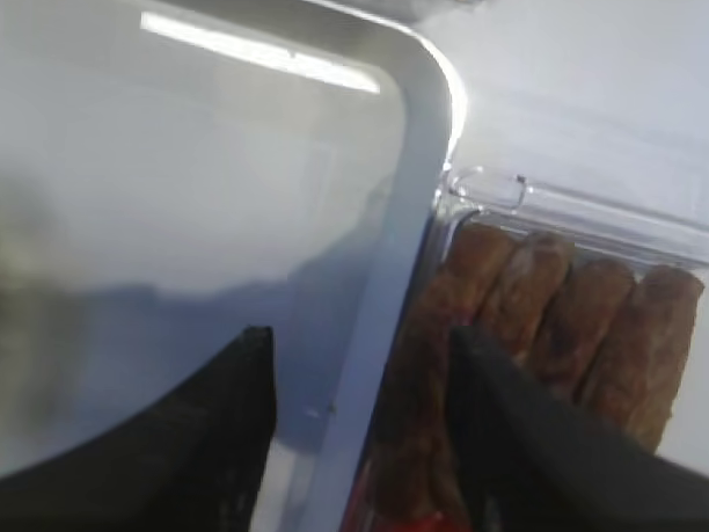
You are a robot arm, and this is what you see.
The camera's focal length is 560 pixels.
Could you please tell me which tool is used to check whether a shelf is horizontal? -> A spirit level
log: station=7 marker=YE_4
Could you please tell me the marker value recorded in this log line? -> YE_4
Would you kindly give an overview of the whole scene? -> The view looks down past two dark, blurry gripper fingers at the bottom of the picture. On the left is a smooth, shiny metal tray with a bright streak of light reflected near its top. On the right, a clear plastic container holds a row of elongated brown pieces that look like cooked meat, resting on a pale surface.
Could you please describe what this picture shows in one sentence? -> A dark two-fingered gripper is positioned over a shiny metal tray and a clear container holding several long brown pieces that look like sausages or patties.
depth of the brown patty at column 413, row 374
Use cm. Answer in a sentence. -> The distance between the camera and the brown patty at column 413, row 374 comes out to 15 cm.
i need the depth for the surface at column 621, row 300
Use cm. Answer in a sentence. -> The estimated depth of the surface at column 621, row 300 from the camera is 17 cm.
